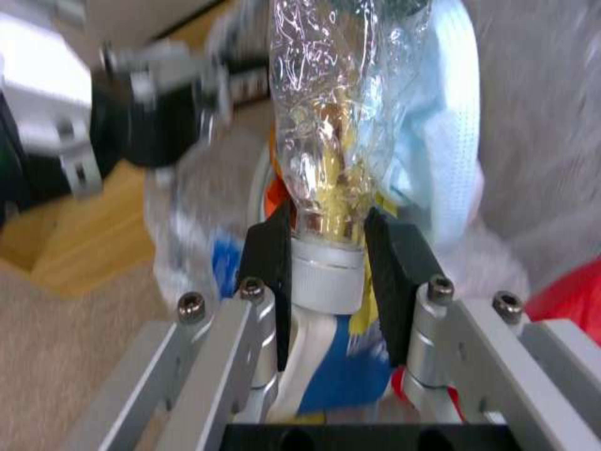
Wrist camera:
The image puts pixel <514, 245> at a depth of 38.8 cm.
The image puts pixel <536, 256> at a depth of 37.7 cm.
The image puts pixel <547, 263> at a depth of 37.0 cm.
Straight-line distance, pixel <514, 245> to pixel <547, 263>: 3.6 cm.
